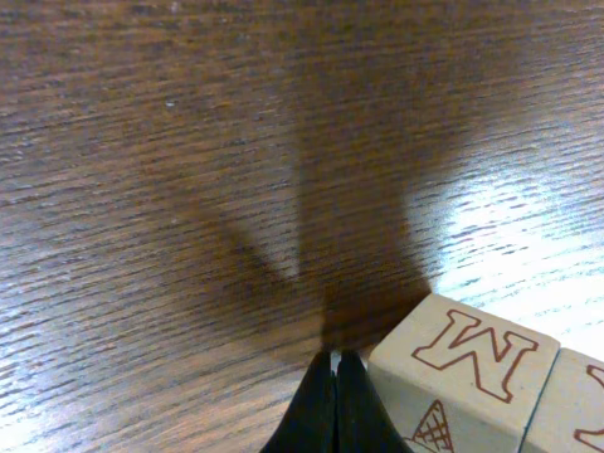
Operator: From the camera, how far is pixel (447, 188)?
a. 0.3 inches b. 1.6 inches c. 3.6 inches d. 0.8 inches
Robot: c
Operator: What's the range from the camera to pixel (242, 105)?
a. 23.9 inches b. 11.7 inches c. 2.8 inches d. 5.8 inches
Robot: c
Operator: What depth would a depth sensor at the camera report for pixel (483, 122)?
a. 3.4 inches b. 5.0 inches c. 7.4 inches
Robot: a
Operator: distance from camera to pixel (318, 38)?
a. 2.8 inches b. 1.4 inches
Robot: a
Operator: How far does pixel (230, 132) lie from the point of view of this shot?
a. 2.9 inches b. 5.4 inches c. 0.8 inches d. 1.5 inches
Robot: a
